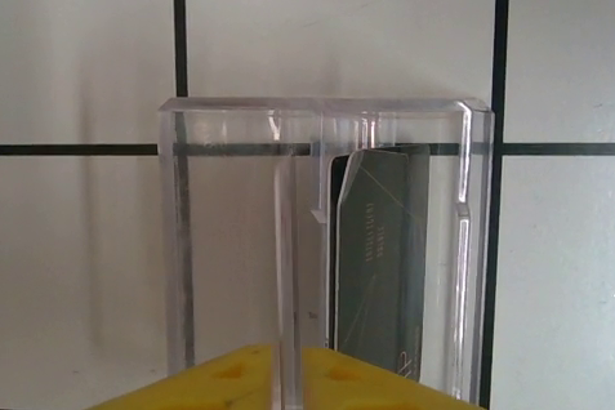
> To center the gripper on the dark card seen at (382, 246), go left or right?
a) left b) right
b) right
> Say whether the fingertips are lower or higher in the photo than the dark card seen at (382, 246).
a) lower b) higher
a) lower
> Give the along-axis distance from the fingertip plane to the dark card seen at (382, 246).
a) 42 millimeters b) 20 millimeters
a) 42 millimeters
